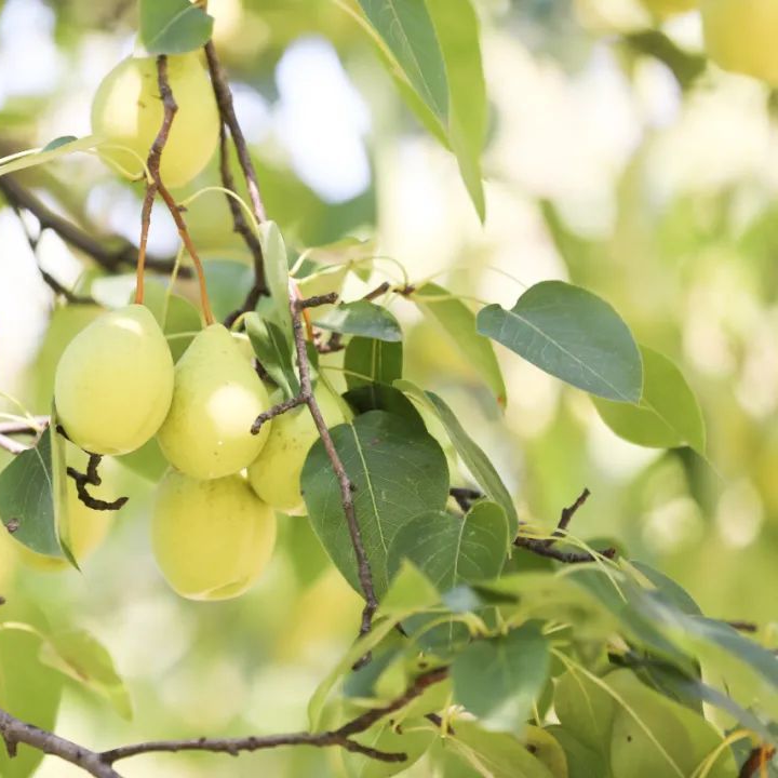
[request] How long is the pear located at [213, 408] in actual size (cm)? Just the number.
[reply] 5.6
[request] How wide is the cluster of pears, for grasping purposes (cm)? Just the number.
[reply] 10.8
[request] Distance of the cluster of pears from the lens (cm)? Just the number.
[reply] 71.9
